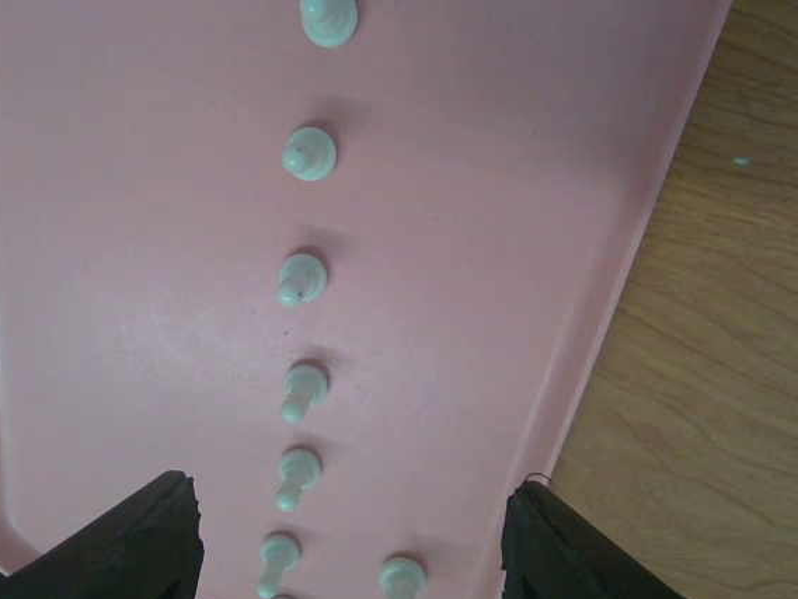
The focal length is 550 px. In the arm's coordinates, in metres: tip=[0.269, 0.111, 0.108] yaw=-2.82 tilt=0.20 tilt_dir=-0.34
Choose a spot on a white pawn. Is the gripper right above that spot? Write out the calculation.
White pawn: at (300, 467)
Where the gripper would land: (402, 324)
Error right in the picture ~ -0.036 m
Error up in the picture ~ -0.058 m
Picture right, in the arm's axes = (cos(yaw), sin(yaw)) = (cos(-2.82), sin(-2.82)) = (-0.949, -0.316)
Picture up, in the arm's axes = (-sin(yaw), cos(yaw)) = (0.316, -0.949)
Move = error right * picture right + error up * picture up = -0.036 * (-0.949, -0.316) + (-0.058) * (0.316, -0.949) = (0.016, 0.066) m
New position = tip + move = (0.269, 0.111) + (0.016, 0.066) = (0.285, 0.177) m
Distance to move = sqrt(0.016**2 + 0.066**2) = 0.068 m
Lined up (within 0.02 m)? 0.068 >= 0.02, so no
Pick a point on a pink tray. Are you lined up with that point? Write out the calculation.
Pink tray: at (117, 114)
Where the gripper would land: (402, 324)
Error right in the picture ~ -0.093 m
Error up in the picture ~ 0.067 m
Picture right, in the arm's axes = (cos(yaw), sin(yaw)) = (cos(-2.82), sin(-2.82)) = (-0.949, -0.316)
Picture up, in the arm's axes = (-sin(yaw), cos(yaw)) = (0.316, -0.949)
Move = error right * picture right + error up * picture up = -0.093 * (-0.949, -0.316) + 0.067 * (0.316, -0.949) = (0.109, -0.034) m
New position = tip + move = (0.269, 0.111) + (0.109, -0.034) = (0.378, 0.077) m
Distance to move = sqrt(0.109**2 + (-0.034)**2) = 0.114 m
Lined up (within 0.02 m)? 0.114 >= 0.02, so no
